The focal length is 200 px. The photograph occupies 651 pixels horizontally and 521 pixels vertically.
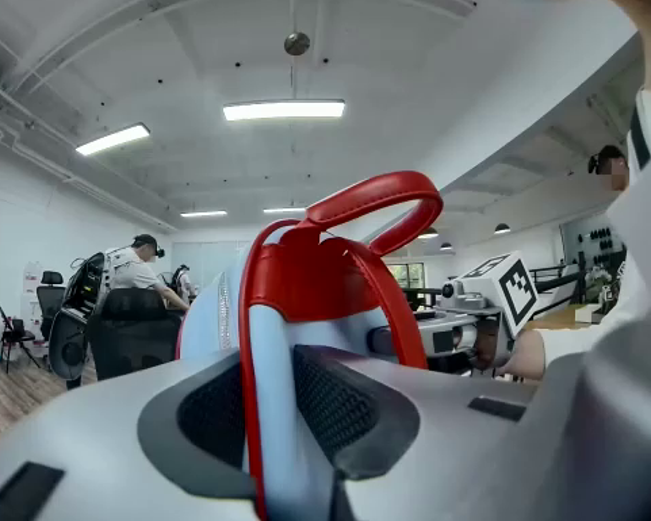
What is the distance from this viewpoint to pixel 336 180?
4.387 metres

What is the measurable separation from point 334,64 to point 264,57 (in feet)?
2.488

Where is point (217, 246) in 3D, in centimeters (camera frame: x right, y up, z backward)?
(-268.4, 31.7, -459.4)

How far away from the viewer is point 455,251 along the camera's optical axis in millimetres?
5165

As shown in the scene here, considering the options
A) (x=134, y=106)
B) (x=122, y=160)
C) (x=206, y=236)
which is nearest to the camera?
(x=134, y=106)

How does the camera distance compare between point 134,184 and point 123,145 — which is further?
point 134,184

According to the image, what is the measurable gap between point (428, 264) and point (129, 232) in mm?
6956

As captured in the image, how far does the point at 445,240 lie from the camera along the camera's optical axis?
204.67 inches

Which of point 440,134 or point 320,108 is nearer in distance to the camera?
point 320,108

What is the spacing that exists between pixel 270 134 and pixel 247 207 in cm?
260.3

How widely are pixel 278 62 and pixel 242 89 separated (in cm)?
54.6

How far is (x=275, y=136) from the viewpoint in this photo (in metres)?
2.726

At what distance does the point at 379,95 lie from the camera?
7.159ft

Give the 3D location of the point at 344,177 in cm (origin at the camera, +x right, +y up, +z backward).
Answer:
(45.6, 179.3, -430.3)

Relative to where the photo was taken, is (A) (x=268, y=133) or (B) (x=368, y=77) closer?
(B) (x=368, y=77)

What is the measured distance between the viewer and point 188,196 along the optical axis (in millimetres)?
3993

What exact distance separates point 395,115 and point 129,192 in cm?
491.7

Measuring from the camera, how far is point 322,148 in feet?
10.503

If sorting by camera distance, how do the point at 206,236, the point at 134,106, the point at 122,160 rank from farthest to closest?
the point at 206,236 > the point at 122,160 > the point at 134,106

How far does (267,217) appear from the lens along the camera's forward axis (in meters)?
4.981

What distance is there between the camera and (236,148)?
2812 millimetres

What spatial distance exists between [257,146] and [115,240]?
3.244 metres

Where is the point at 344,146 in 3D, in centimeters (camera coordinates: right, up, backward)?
(38.5, 193.5, -324.2)
